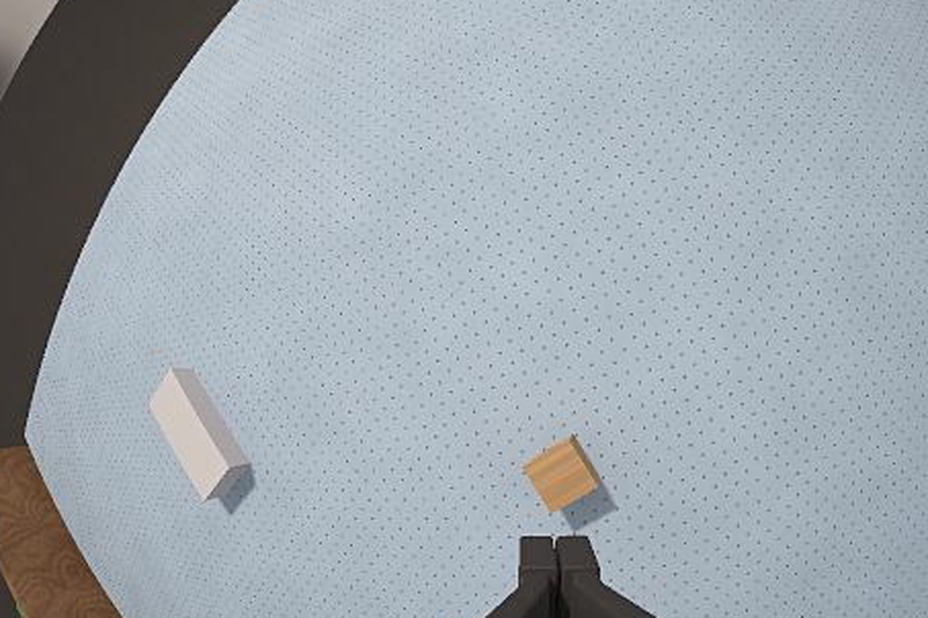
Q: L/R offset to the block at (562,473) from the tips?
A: right 0.014 metres
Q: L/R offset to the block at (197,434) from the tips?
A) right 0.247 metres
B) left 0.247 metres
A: B)
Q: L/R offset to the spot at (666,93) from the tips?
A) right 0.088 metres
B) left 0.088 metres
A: A)
